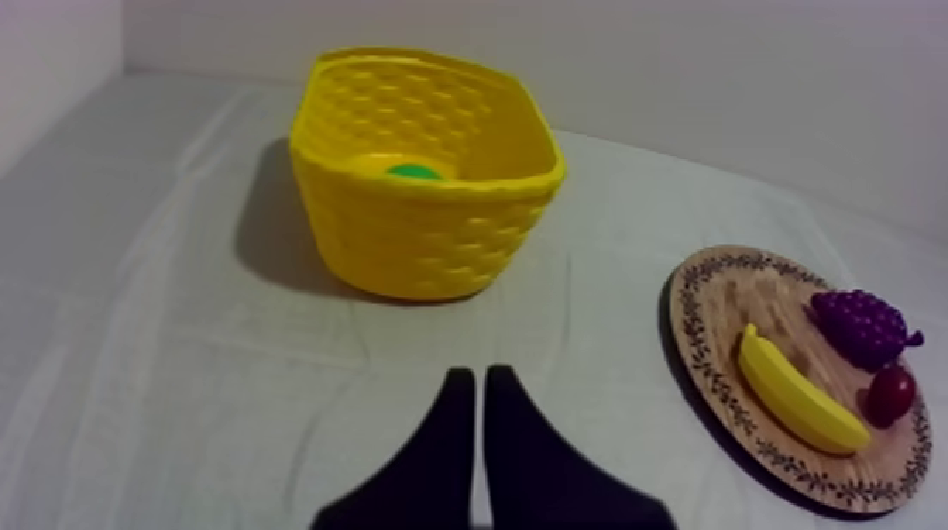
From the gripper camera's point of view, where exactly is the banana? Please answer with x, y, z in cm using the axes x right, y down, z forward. 26.2, 11.4, 35.3
